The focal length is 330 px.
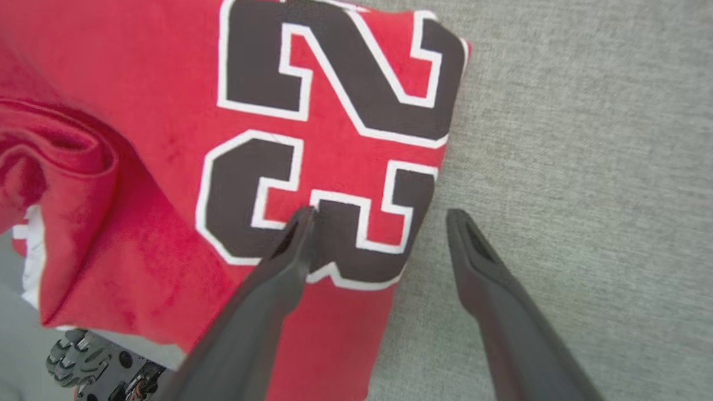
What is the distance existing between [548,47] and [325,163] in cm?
8.7

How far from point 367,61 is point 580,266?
10.2 cm

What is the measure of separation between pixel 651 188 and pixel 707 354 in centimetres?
6.2

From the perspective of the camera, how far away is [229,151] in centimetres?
10.2

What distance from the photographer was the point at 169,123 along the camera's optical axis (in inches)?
3.99

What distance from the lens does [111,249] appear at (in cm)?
12.1

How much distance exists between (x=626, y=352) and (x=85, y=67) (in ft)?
0.677

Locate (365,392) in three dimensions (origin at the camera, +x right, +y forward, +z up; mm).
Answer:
(4, 129, -75)

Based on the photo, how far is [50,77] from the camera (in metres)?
0.101

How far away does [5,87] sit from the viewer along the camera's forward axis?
0.109 m

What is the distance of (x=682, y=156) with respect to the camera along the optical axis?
0.328 ft

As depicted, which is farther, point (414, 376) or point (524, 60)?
point (414, 376)

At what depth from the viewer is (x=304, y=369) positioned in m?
0.119

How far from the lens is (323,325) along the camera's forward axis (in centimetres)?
11.3

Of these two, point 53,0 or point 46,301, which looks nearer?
point 53,0

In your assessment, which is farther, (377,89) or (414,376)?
(414,376)

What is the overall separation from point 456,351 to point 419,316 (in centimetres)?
2.0

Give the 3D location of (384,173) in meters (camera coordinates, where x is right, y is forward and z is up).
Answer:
(0.009, 0.102, 0.009)

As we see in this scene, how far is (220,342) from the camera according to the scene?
65 millimetres

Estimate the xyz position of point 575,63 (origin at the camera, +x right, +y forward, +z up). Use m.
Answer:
(0.075, 0.105, 0.047)
